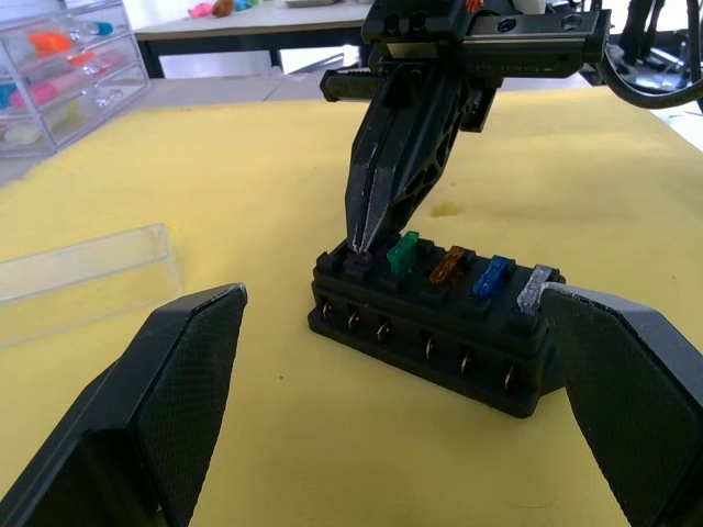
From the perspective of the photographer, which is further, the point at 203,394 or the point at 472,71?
the point at 472,71

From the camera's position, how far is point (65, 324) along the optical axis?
206mm

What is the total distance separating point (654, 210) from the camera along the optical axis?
0.786ft

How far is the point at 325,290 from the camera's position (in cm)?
17.8

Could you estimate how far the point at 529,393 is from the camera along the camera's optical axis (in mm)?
141

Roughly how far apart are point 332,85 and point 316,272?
0.314ft

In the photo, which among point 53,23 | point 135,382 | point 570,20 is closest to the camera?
point 135,382

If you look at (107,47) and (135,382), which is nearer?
(135,382)

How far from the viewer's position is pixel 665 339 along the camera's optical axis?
0.224ft

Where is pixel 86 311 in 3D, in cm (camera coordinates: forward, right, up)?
(21.2, -13.0, -2.6)

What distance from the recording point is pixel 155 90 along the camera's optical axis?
0.68 meters

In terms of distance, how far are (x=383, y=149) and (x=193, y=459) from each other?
122 millimetres

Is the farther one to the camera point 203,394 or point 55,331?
point 55,331

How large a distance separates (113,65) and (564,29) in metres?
0.59

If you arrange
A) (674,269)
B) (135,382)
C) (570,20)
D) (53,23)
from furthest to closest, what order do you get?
(53,23)
(674,269)
(570,20)
(135,382)

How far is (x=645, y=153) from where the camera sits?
301mm

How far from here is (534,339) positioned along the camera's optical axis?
0.13 m

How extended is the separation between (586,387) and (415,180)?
102 millimetres

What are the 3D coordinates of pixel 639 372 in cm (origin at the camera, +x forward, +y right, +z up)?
(6.7, 4.6, -1.8)

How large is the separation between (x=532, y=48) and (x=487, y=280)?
0.08m

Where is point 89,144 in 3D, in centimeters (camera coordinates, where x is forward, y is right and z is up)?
(44.6, -27.1, 12.0)

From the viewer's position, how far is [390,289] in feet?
0.52

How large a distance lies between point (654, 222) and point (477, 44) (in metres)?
0.15
